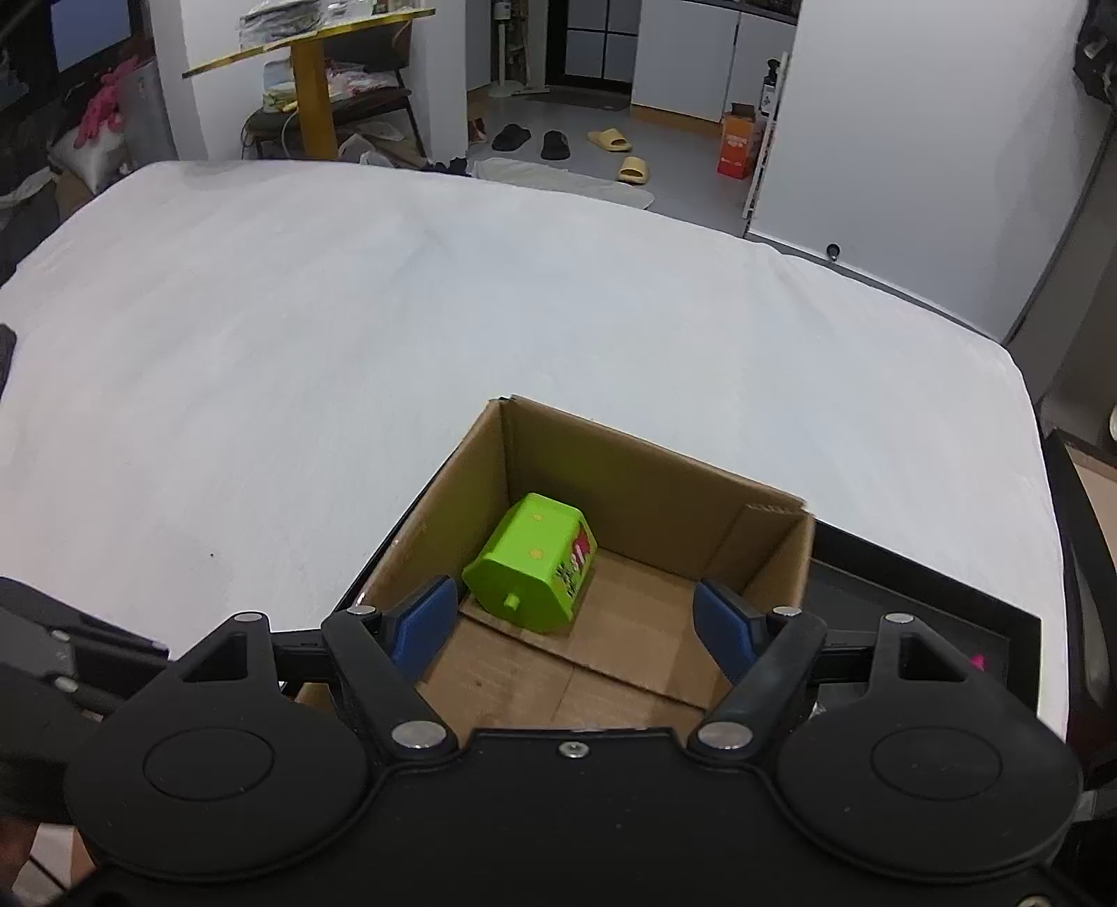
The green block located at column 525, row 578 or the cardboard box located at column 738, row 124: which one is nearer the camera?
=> green block
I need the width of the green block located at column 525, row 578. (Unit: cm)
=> 5.3
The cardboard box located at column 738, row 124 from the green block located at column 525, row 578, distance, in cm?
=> 213.9
